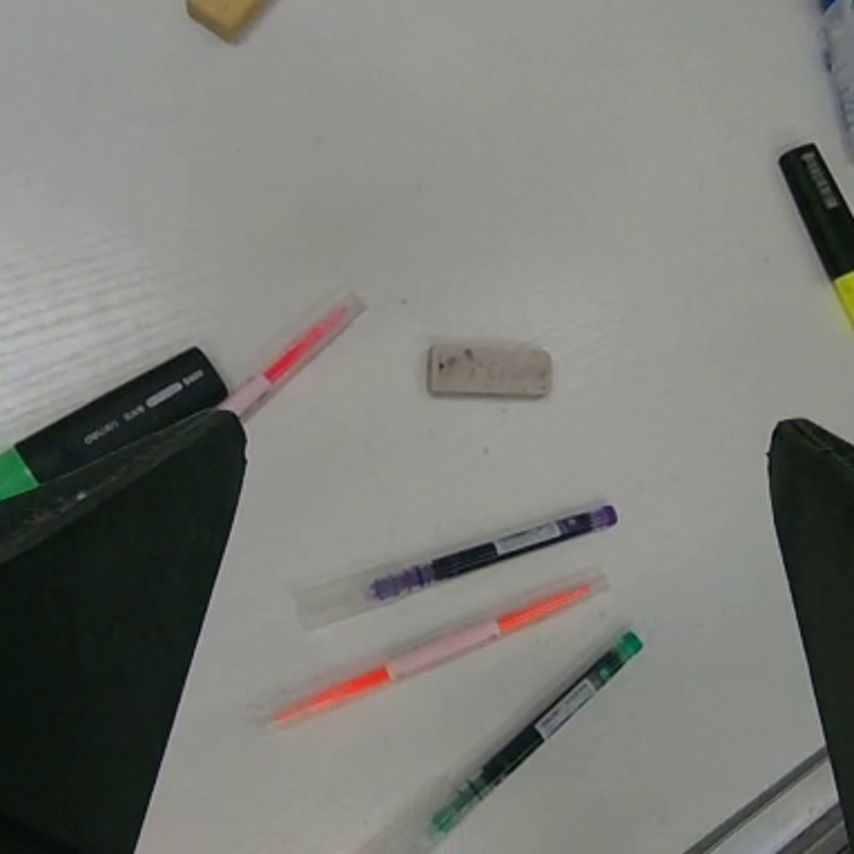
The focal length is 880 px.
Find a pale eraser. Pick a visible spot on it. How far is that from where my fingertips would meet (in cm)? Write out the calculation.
Where the fingertips would meet: at (500, 432), depth ≈ 14.9 cm
Pale eraser: at (489, 371), depth ≈ 37.8 cm
Forward = object depth − fingertip depth = 37.8 − 14.9 = 22.9 cm
Right of the fingertips ≈ -1.3 cm
Down from the fingertips ≈ 0.0 cm
Total distance = √(forward² + right² + down²) = √(22.9² + (-1.3)² + 0.0²) = 22.9 cm
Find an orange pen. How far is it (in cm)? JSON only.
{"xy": [442, 649], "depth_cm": 35.1}
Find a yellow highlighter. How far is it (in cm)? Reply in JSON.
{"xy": [837, 237], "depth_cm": 45.6}
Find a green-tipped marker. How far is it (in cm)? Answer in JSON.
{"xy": [74, 438], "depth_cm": 31.4}
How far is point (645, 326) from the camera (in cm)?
42.1
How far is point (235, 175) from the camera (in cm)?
37.0
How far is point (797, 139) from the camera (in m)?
0.478
